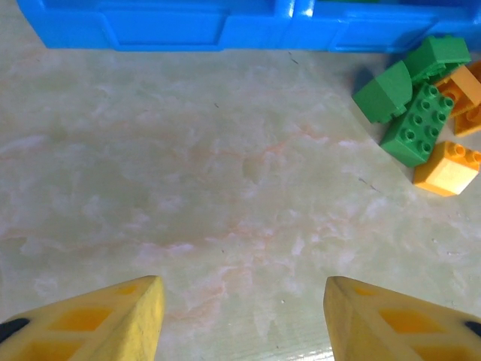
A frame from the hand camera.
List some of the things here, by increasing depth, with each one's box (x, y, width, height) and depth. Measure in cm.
- blue plastic bin: [18, 0, 463, 53]; 20.9 cm
- green toy block: [404, 35, 66, 51]; 21.3 cm
- green toy block: [353, 61, 60, 62]; 22.1 cm
- yellow toy block: [413, 141, 68, 55]; 22.2 cm
- green toy block: [380, 83, 74, 84]; 22.6 cm
- orange toy block: [435, 65, 46, 52]; 23.4 cm
- orange toy block: [455, 105, 26, 31]; 25.3 cm

